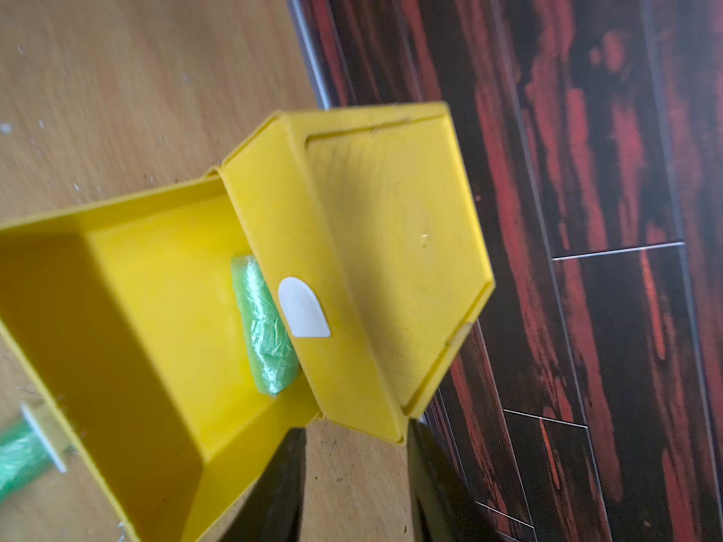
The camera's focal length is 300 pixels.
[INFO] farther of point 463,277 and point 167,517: Point 463,277.
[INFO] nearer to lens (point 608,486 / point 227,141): Point 227,141.
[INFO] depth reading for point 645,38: 281 millimeters.
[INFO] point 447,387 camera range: 558 millimeters.
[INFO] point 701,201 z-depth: 293 millimeters.
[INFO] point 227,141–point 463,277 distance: 308 millimeters.
